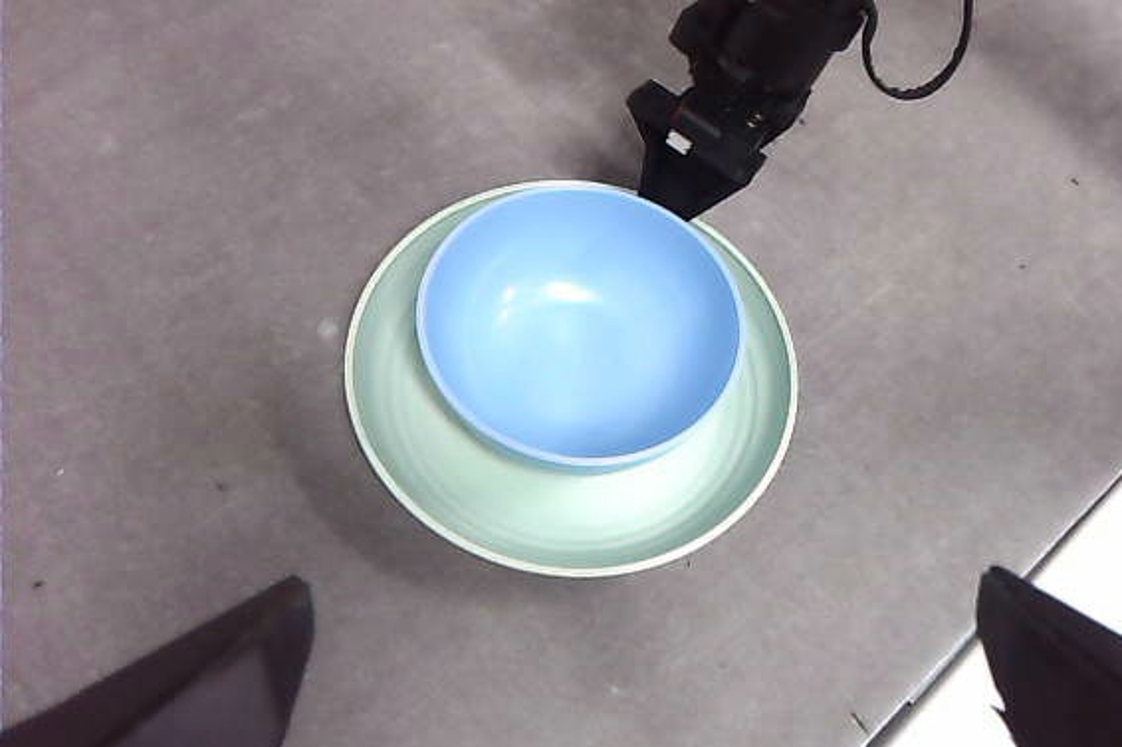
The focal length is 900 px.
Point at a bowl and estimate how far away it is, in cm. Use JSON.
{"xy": [577, 321], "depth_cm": 42.8}
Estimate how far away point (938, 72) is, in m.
0.555
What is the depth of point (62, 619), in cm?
34.3
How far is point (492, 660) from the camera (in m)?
0.359
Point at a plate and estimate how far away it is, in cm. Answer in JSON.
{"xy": [597, 522], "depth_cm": 37.3}
